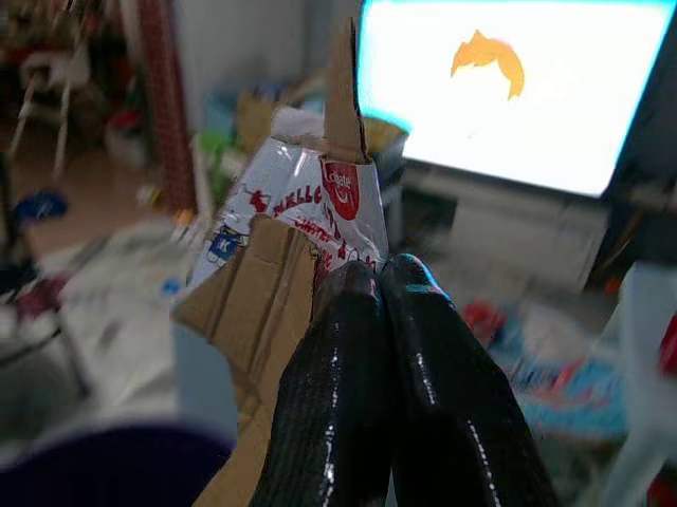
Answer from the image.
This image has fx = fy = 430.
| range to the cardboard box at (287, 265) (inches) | 6 |
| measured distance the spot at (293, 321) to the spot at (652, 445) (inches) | 26 |
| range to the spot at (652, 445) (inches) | 22 |
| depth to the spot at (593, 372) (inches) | 34 |
